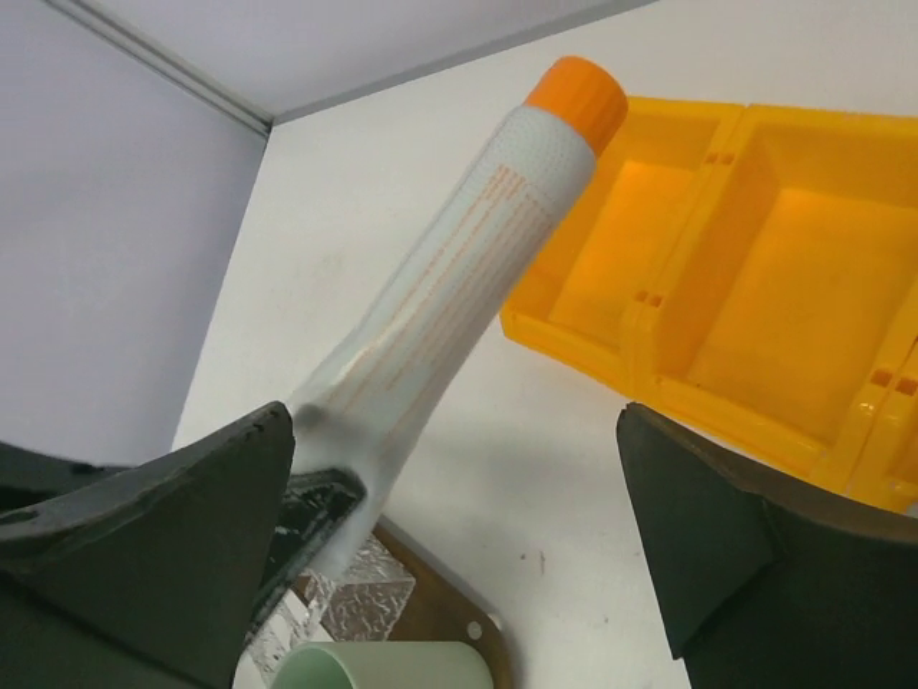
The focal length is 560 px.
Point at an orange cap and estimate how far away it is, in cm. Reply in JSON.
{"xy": [578, 92], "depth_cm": 15.1}
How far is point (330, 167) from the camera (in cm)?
72.5
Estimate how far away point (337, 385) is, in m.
0.154
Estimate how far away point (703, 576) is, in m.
0.098
